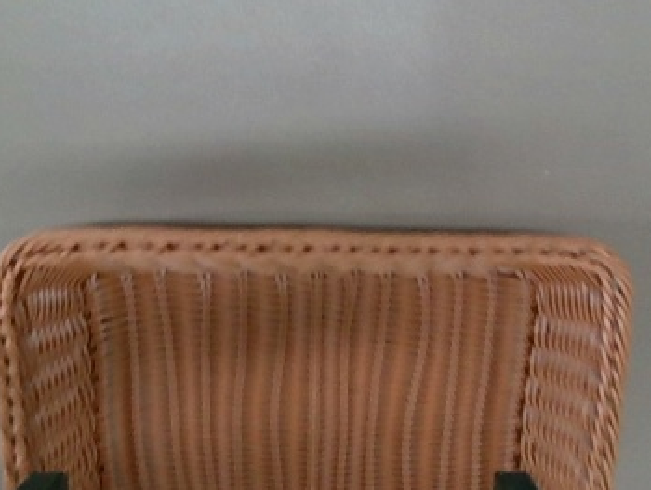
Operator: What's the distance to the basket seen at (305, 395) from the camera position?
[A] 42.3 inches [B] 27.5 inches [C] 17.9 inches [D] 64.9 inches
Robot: C
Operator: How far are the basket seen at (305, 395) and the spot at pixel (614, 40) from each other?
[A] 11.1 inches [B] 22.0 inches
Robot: A
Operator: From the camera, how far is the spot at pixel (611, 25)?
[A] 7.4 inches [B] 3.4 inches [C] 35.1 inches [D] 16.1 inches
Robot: D
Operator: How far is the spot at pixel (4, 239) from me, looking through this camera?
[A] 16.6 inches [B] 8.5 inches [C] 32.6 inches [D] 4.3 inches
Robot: A
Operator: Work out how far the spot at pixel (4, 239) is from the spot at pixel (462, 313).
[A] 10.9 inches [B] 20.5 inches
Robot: A
